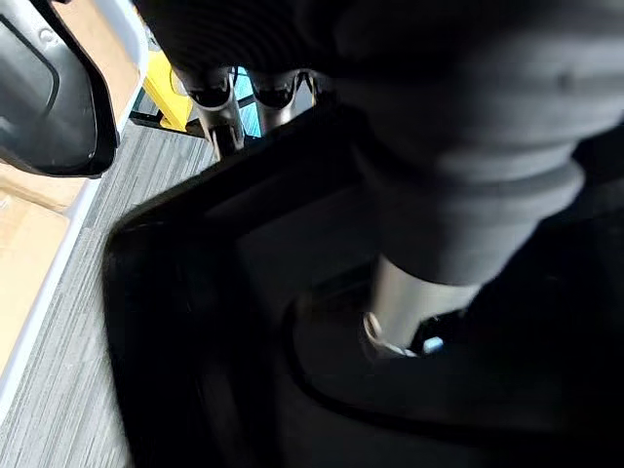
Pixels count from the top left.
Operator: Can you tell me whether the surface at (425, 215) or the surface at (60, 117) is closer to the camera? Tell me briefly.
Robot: The surface at (425, 215) is closest.
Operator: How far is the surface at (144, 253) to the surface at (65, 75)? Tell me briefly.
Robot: Roughly 202 millimetres in a straight line.
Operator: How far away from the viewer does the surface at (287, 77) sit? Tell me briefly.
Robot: Depth: 109 millimetres.
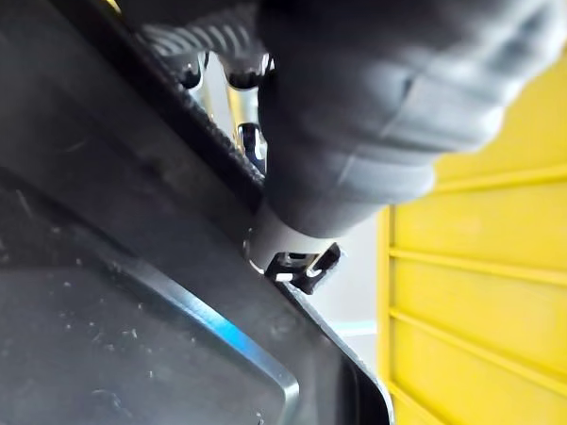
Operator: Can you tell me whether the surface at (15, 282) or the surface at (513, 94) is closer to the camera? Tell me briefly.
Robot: The surface at (513, 94) is closest.
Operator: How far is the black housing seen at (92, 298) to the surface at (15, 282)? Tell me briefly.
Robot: Roughly 33 millimetres in a straight line.
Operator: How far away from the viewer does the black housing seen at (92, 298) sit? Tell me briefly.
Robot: Depth: 142 millimetres.
